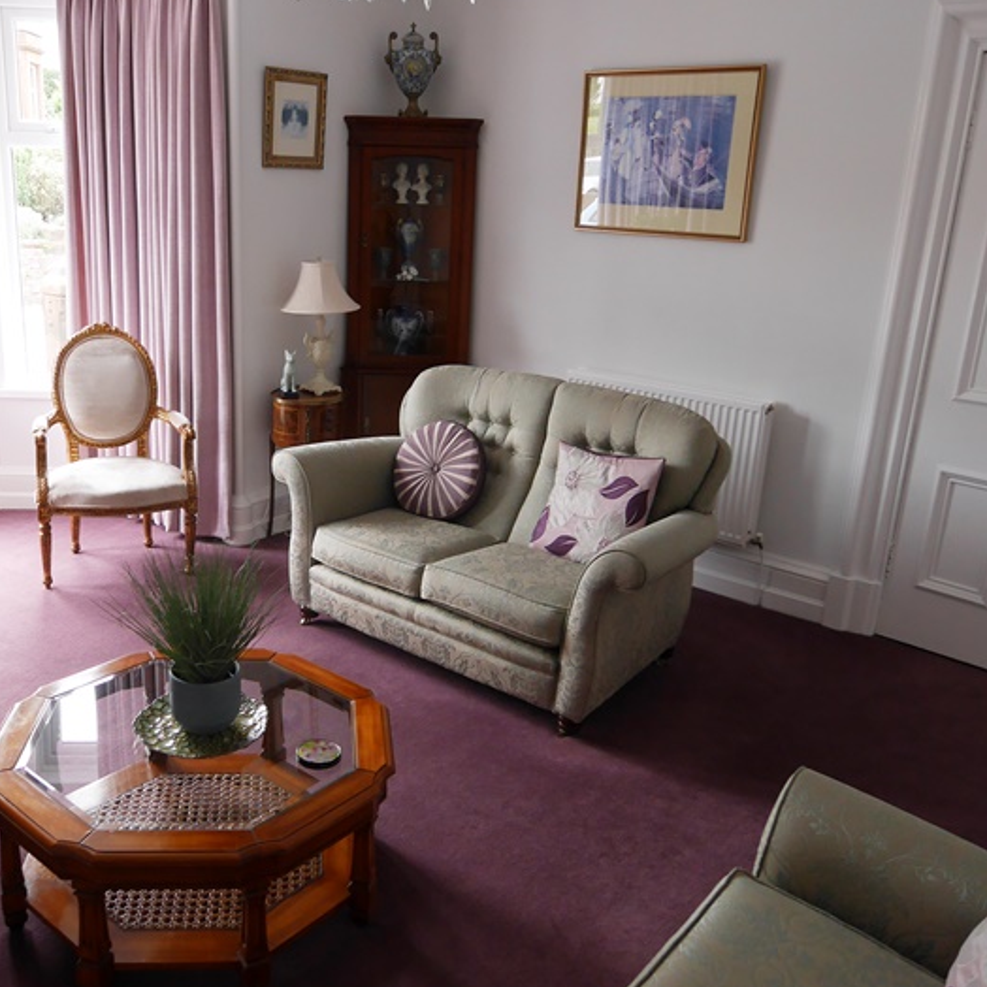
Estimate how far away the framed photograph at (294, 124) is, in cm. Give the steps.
Opposite edges: (296, 70), (291, 169)
Actual size ~ 42.1 cm
Apparent size = sqrt((296 - 291)**2 + (169 - 70)**2) = 99 px
Focal length ~ 1000 px
Distance from the camera = focal length * actual size / apparent size = 1000 * 42.1 / 99 = 425.3 cm
